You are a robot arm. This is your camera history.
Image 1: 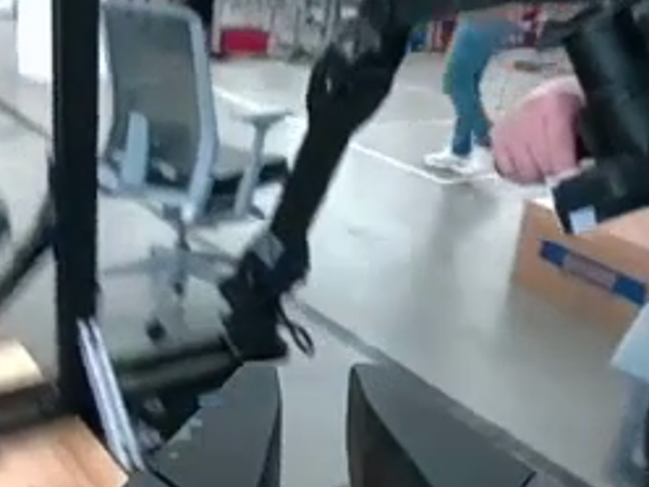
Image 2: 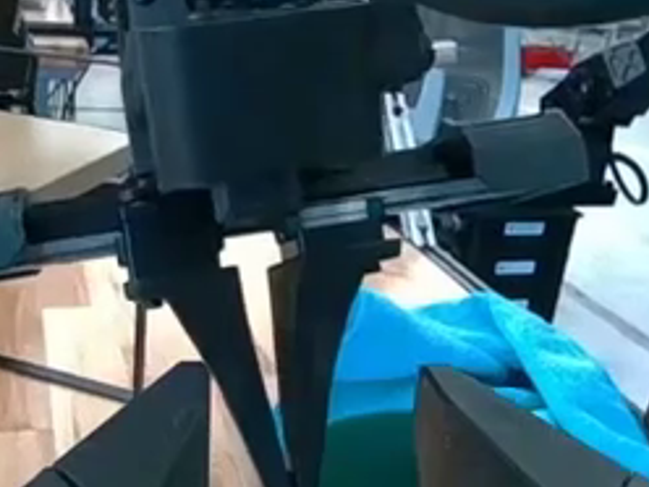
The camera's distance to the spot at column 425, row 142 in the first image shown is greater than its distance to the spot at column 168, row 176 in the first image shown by 2.40 metres.
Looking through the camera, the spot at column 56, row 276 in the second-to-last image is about 0.84 metres away.
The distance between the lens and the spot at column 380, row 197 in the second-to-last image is 4.24 metres.
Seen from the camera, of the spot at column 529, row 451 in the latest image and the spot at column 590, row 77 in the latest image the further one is the spot at column 590, row 77 in the latest image.
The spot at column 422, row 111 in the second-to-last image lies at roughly 5.73 metres from the camera.
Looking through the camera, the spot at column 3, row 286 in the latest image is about 0.55 metres away.
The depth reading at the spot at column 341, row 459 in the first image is 2.27 metres.
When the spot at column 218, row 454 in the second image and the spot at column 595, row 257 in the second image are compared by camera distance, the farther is the spot at column 595, row 257 in the second image.
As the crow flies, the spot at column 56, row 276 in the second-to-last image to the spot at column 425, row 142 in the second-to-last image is 4.43 metres.
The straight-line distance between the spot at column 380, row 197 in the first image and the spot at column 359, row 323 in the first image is 1.37 metres.
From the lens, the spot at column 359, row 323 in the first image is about 2.97 metres away.
